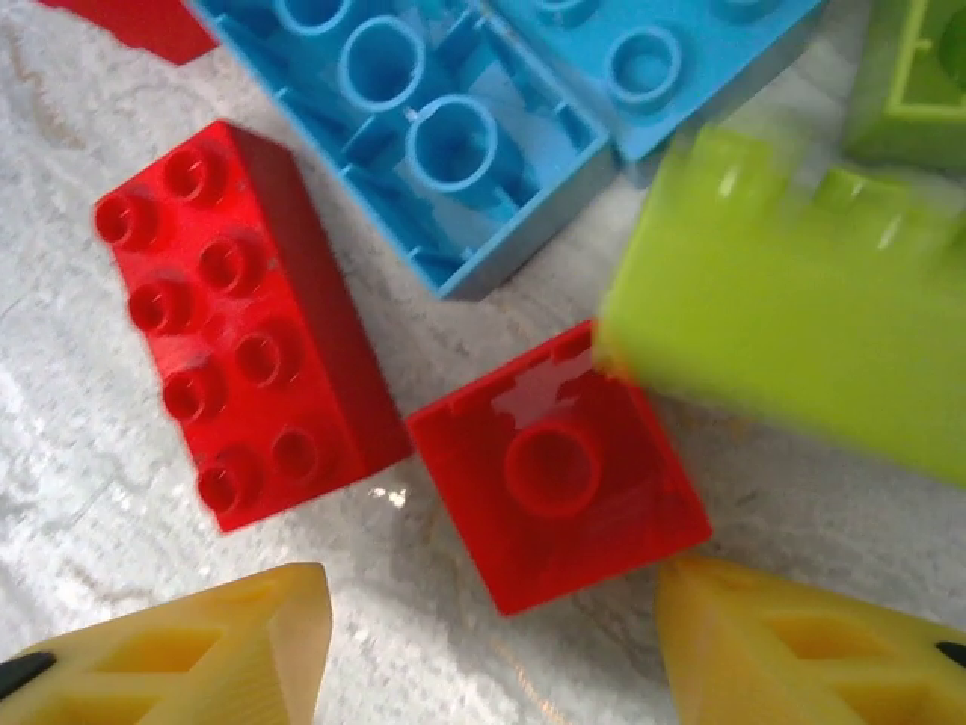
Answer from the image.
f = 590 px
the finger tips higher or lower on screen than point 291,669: Higher.
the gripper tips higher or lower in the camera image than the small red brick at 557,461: Lower.
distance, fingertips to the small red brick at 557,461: 1.0 in.
